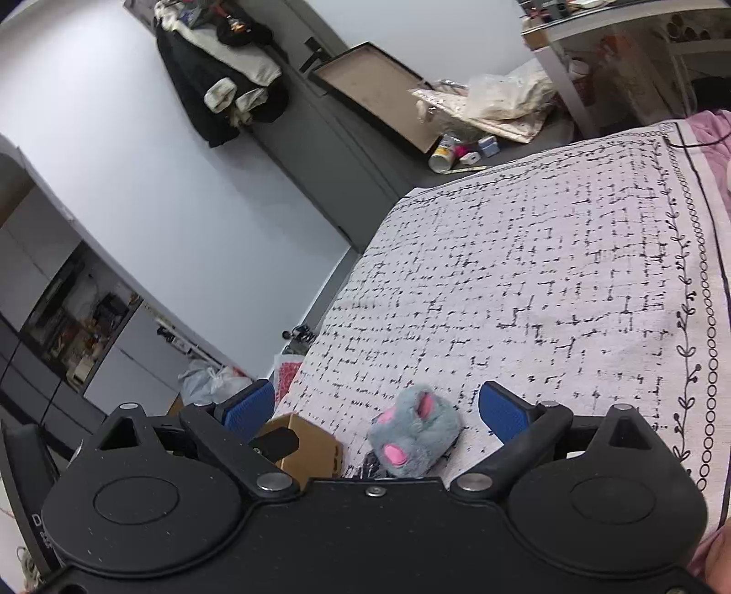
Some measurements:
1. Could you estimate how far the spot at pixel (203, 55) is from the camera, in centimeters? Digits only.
96
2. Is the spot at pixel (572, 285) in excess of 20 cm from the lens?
yes
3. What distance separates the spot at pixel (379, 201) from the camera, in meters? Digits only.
1.58
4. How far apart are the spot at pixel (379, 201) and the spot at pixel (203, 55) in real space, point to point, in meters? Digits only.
1.06
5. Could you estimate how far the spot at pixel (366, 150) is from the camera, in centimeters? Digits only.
135
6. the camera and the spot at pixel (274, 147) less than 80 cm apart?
no
